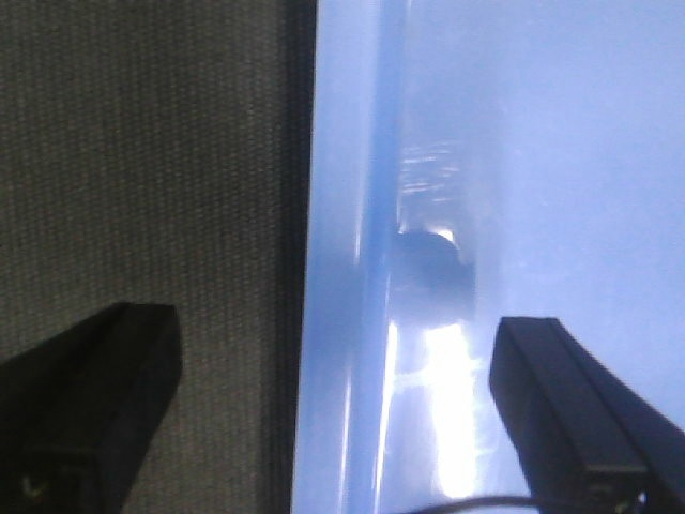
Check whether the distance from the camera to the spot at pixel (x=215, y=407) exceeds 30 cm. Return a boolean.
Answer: False
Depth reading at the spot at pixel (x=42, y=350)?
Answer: About 9.3 cm
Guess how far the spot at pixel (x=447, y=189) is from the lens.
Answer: About 15.8 cm
